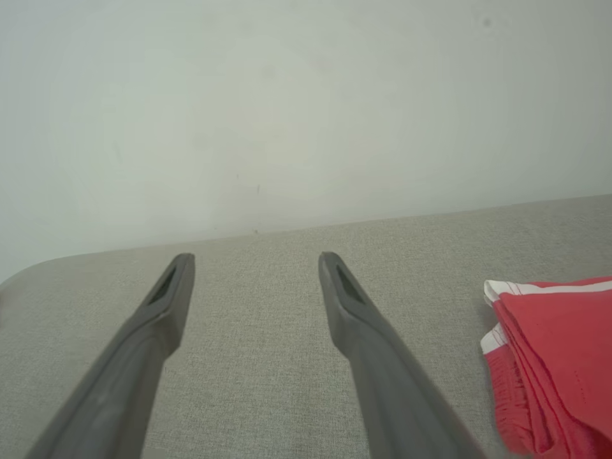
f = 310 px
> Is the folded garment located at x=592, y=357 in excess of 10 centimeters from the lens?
Yes
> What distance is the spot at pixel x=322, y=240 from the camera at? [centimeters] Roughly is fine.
Around 41 centimeters
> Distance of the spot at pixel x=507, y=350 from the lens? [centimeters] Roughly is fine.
Around 22 centimeters
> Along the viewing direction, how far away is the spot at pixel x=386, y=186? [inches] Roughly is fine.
Around 22 inches
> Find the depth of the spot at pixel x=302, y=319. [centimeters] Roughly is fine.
Around 29 centimeters
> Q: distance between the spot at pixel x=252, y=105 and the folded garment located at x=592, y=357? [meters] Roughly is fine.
Around 0.50 meters
